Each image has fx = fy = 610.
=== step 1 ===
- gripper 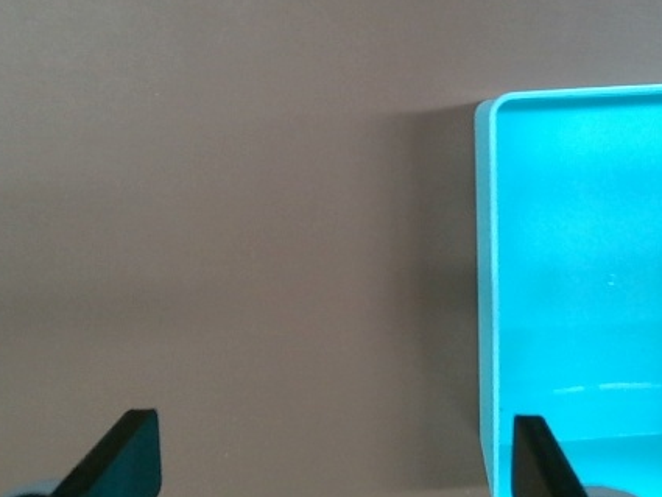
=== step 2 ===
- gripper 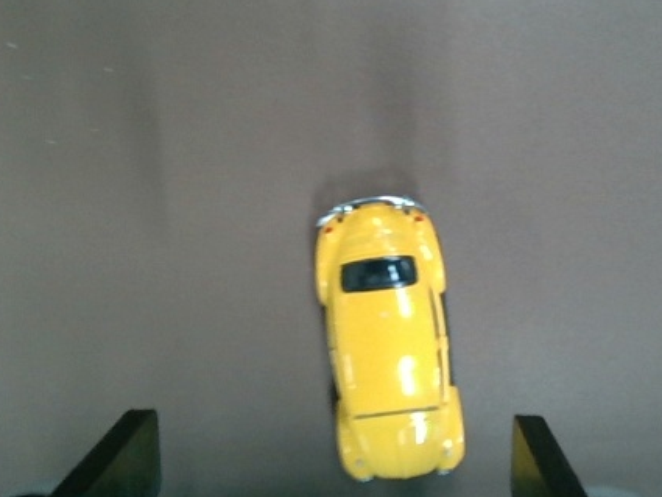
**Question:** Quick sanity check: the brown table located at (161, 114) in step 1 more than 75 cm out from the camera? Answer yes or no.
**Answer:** no

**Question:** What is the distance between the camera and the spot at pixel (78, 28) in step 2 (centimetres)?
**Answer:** approximately 22.1 cm

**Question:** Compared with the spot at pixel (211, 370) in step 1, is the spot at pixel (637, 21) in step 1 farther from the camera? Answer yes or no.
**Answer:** no

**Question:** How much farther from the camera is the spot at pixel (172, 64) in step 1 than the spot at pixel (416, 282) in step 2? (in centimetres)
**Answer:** 24.8 cm

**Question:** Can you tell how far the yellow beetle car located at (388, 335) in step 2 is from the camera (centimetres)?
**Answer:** approximately 20.2 cm

